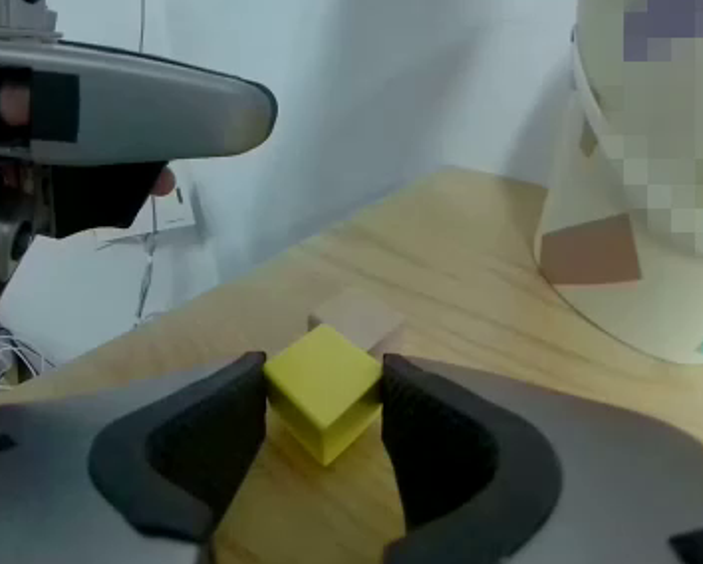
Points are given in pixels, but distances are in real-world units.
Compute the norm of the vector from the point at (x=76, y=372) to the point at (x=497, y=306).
26.0 centimeters
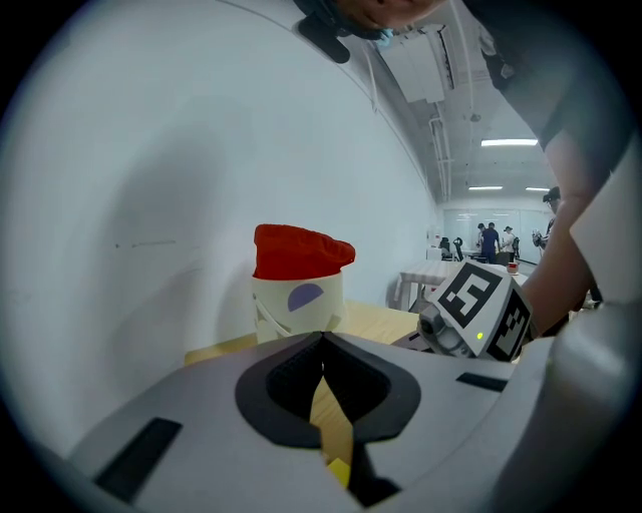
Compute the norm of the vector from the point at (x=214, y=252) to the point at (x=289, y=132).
45.8 centimeters
